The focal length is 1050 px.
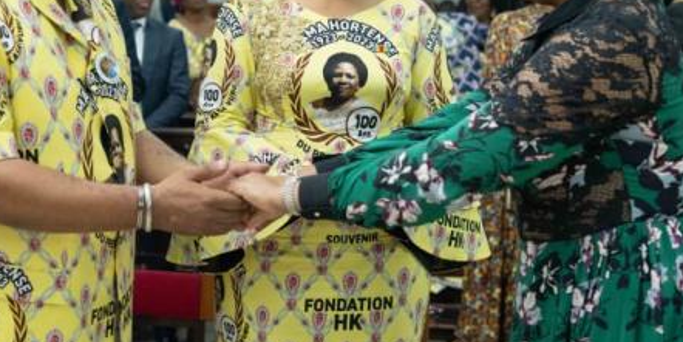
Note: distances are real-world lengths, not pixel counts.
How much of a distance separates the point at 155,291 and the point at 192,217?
115 centimetres

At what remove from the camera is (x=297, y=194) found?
1683 mm

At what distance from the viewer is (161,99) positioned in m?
5.18

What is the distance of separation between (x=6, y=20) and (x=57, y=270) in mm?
386

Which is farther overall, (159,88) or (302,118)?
(159,88)

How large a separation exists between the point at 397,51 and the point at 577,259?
0.73 meters

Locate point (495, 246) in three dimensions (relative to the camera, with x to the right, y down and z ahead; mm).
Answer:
(634, 312, 4324)

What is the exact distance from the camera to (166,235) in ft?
15.9

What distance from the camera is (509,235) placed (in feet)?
14.2

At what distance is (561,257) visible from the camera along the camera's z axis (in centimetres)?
156

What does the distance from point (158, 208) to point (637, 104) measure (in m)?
0.76

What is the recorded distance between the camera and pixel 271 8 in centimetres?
212

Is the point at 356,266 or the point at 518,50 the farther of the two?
the point at 356,266

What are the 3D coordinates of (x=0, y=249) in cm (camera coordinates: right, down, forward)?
(-51, 12, 156)

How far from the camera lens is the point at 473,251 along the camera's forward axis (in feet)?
7.06

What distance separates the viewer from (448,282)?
4.75 m

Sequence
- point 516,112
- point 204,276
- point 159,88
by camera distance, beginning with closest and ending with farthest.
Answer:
point 516,112 < point 204,276 < point 159,88

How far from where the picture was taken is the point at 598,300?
4.98 feet

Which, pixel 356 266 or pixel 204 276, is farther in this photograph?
pixel 204 276

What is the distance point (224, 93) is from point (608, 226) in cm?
89

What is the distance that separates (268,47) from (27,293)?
753 millimetres

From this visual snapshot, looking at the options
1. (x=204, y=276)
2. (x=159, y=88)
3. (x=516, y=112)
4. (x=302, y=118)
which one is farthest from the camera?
(x=159, y=88)

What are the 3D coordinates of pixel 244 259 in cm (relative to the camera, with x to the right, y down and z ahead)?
(-20, 18, 211)
